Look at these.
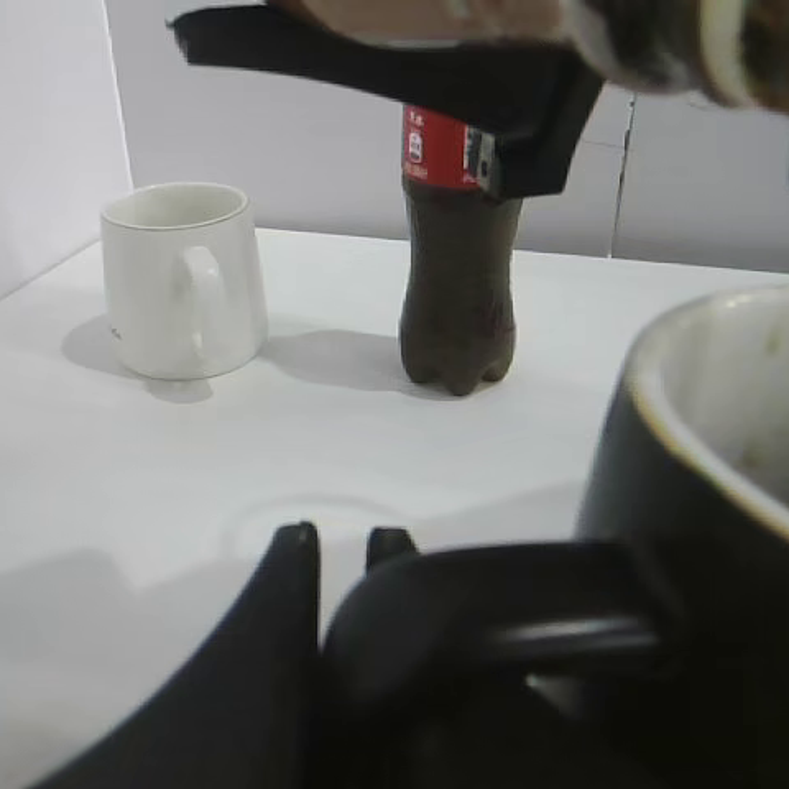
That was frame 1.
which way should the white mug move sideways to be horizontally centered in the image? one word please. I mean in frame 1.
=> right
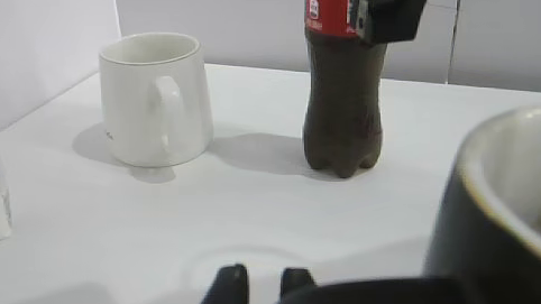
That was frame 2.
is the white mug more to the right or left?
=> left
